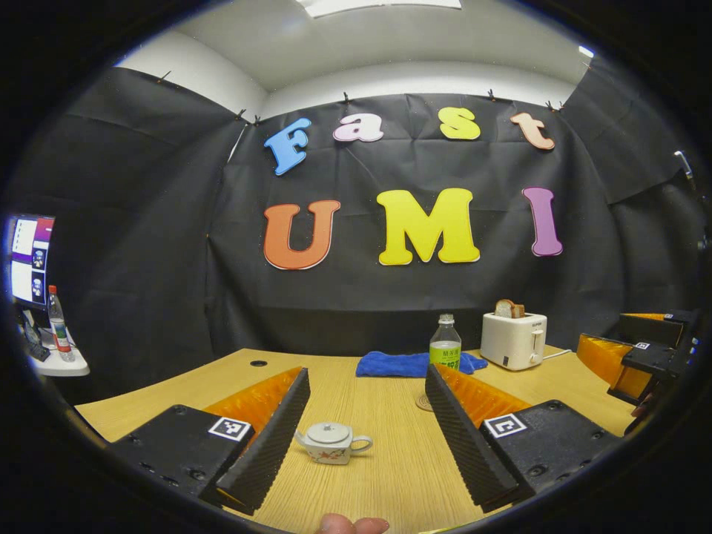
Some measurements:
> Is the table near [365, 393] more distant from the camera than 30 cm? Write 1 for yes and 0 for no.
1
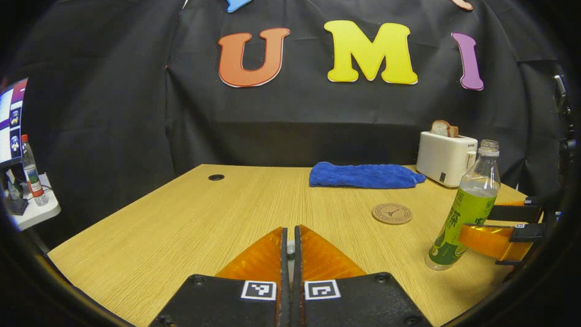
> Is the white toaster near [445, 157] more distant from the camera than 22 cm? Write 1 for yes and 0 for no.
1
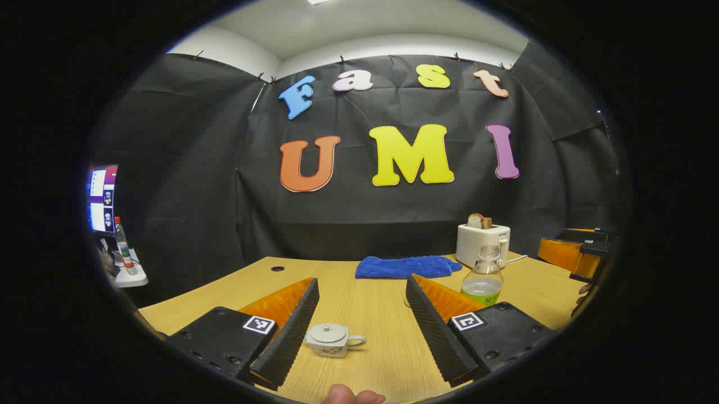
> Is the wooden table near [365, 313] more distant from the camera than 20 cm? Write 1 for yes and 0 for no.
1
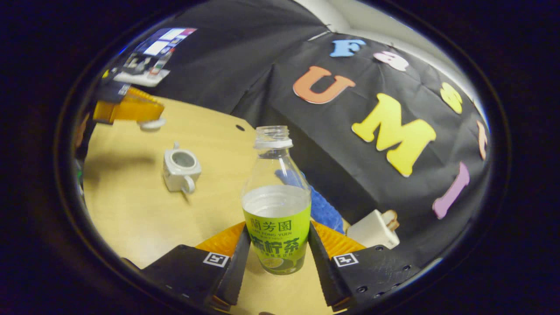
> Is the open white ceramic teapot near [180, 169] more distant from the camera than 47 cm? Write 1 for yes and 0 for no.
0
